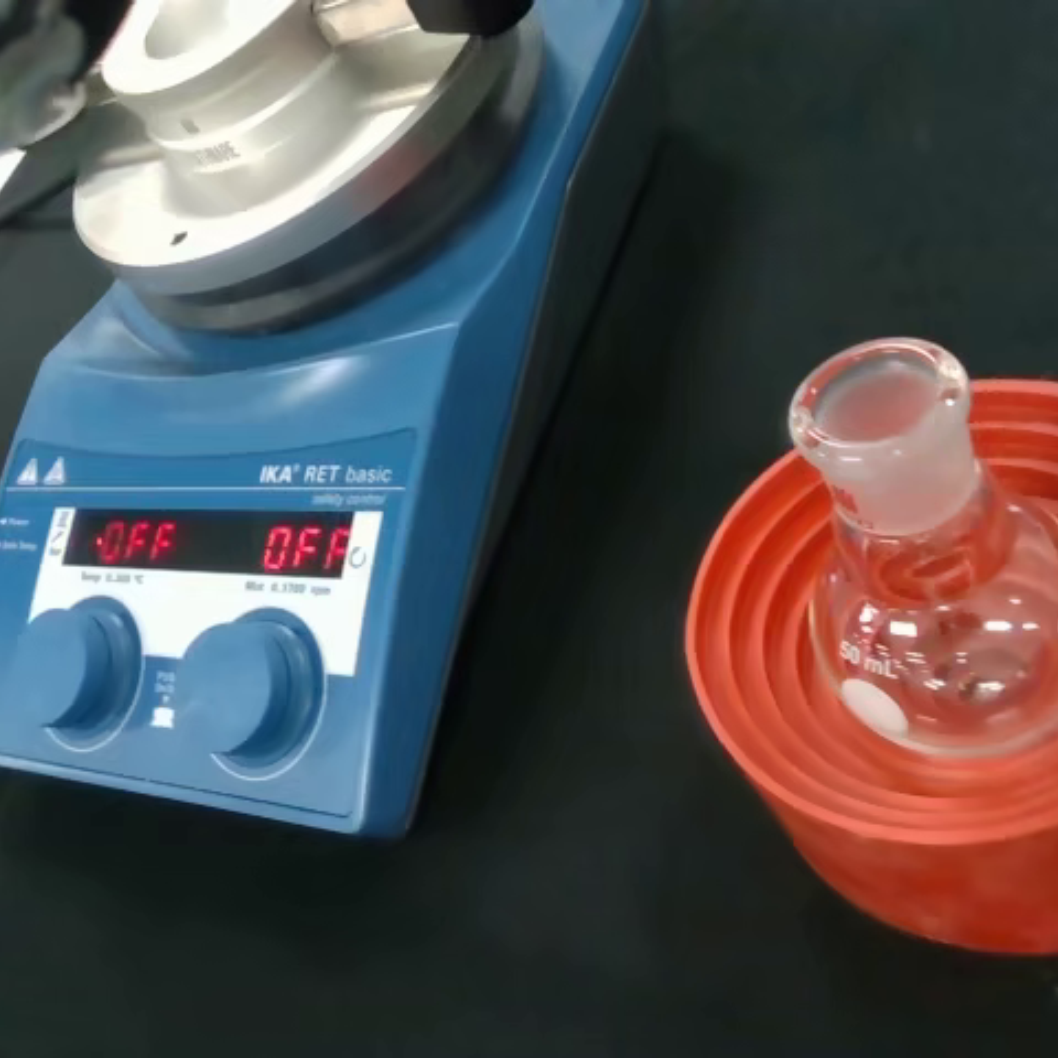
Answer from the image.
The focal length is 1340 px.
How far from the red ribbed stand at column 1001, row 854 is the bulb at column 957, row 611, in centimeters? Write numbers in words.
Four centimetres
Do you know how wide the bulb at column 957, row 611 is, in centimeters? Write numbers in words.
Four centimetres
